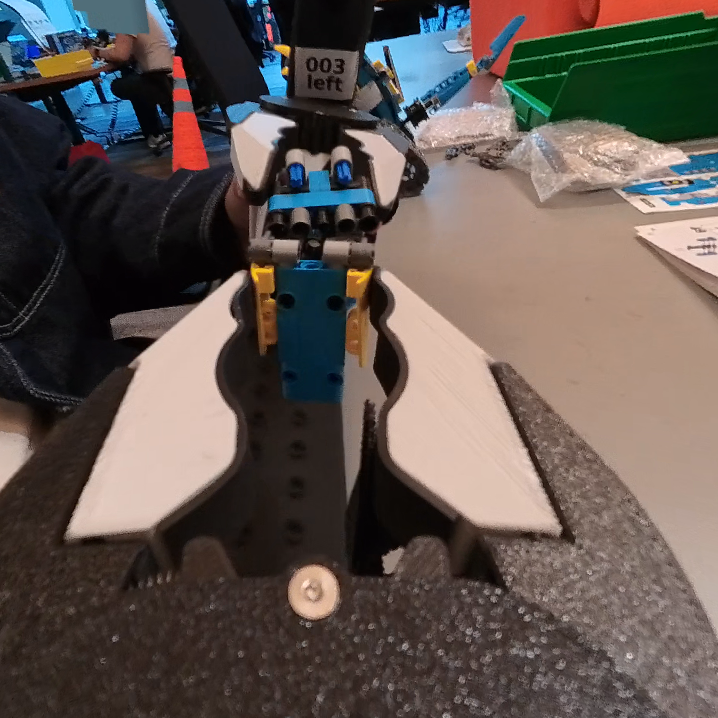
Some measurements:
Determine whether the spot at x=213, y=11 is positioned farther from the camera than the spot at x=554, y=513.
yes
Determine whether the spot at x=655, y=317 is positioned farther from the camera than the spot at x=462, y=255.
no
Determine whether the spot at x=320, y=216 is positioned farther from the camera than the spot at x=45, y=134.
no
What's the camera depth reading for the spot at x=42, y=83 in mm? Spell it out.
two thousand four hundred fifty-five millimetres
